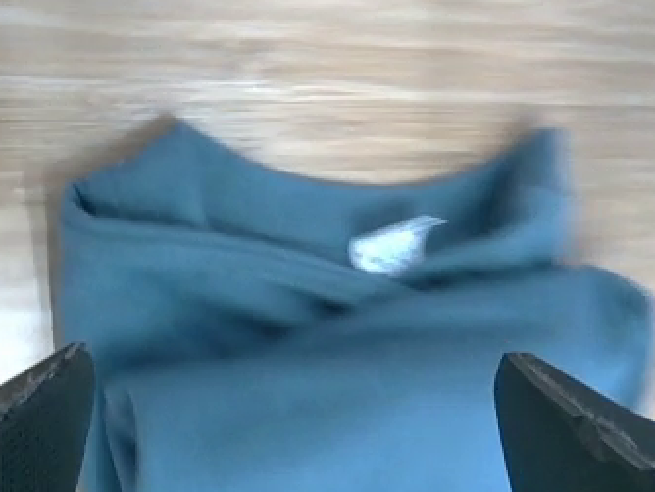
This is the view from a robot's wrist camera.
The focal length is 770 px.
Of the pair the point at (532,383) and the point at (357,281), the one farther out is the point at (357,281).
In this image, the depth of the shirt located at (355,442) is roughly 22.3 cm.
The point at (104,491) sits 22.2 cm from the camera.
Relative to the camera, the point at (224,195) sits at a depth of 22.8 cm.
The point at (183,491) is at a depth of 19.8 cm.
